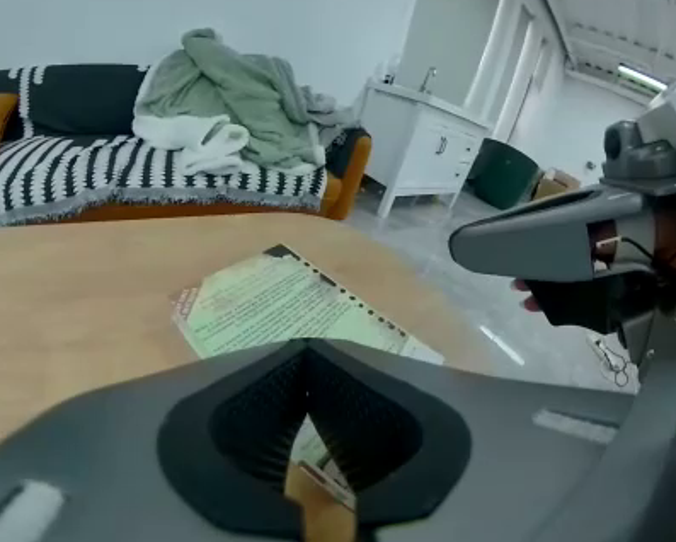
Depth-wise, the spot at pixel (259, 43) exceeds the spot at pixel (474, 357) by 22.1 in.
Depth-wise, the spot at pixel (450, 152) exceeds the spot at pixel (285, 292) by 52.6 in.
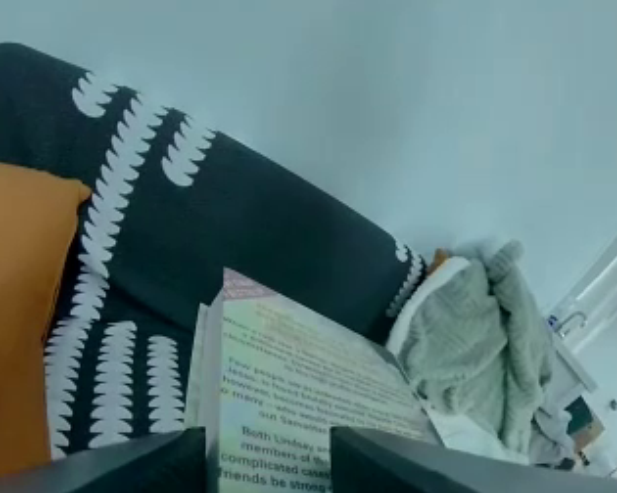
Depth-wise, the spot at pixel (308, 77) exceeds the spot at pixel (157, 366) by 2.8 in.
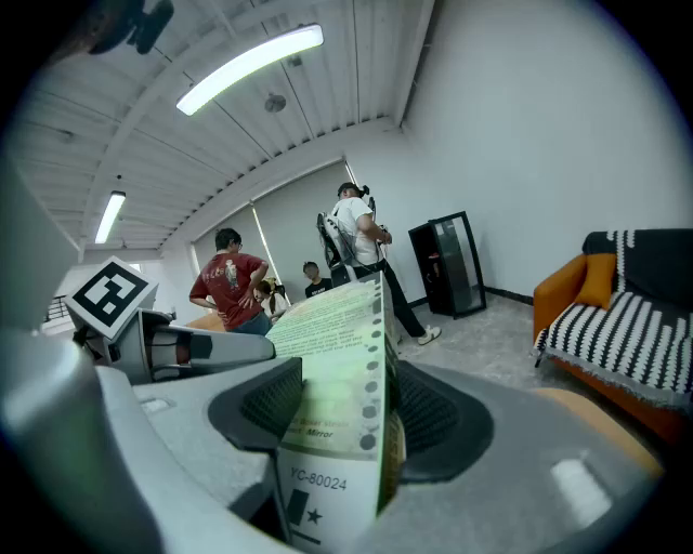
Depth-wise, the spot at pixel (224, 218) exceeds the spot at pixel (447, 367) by 59.3 in.
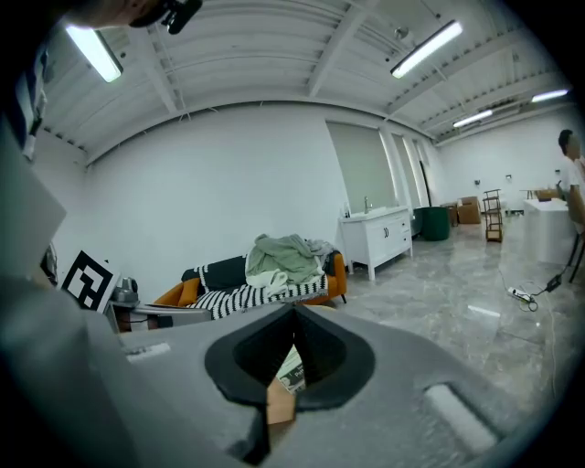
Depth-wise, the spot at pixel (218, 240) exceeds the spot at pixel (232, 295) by 15.4 in.
